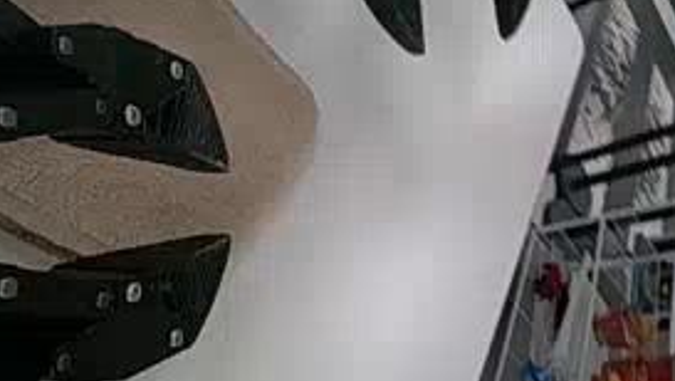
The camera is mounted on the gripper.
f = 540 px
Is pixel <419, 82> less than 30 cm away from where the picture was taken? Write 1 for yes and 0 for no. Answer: 0
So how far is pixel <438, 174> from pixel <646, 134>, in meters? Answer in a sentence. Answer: Taking depth into account, pixel <438, 174> and pixel <646, 134> are 1.860 m apart.
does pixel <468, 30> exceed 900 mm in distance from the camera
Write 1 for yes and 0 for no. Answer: 0
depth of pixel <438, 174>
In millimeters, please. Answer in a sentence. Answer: Along the camera's viewing axis, pixel <438, 174> is 489 mm out.
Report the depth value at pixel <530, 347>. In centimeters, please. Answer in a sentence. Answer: The estimated depth of pixel <530, 347> from the camera is 180.3 cm.
